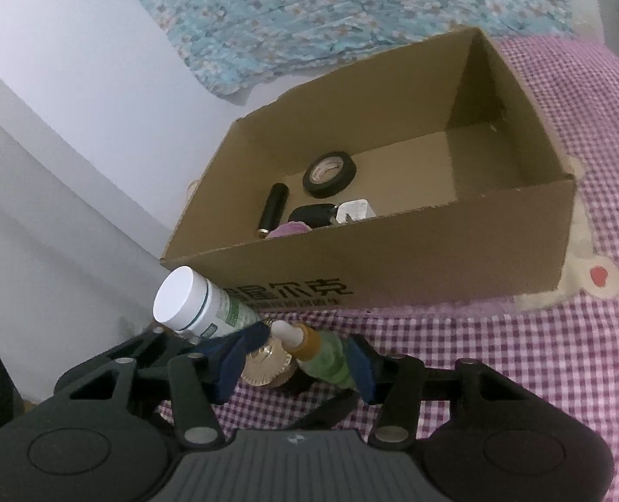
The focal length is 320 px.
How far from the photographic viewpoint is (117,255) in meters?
1.008

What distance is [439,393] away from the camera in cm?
8.1

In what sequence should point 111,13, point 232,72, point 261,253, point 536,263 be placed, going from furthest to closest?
point 232,72 → point 111,13 → point 261,253 → point 536,263

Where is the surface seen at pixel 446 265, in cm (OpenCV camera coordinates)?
(8.0, 0.8, 17.9)

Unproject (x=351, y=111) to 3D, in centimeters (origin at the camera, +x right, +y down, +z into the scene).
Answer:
(4.6, -15.1, 33.0)

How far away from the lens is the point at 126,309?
3.407 ft

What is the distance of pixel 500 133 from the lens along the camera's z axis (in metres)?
0.273

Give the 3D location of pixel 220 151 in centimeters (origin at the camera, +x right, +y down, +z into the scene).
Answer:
(-9.6, -11.0, 33.9)

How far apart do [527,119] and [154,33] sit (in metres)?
1.125

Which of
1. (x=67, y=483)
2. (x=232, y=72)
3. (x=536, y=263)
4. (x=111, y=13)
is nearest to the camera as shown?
(x=67, y=483)

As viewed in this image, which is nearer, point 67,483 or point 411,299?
point 67,483

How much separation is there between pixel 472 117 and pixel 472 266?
20.5 cm

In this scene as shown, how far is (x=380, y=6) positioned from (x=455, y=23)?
203mm

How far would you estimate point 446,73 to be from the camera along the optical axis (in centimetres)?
26.3

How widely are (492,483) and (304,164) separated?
40.2 centimetres

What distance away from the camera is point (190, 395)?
0.220ft

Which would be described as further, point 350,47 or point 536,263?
point 350,47

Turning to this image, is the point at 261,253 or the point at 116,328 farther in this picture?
the point at 116,328

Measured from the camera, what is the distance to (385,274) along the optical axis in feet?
0.667

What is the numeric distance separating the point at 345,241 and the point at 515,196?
93 millimetres

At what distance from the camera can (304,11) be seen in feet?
2.445

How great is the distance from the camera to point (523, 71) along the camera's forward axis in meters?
0.298

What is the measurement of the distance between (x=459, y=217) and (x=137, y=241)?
3.666ft
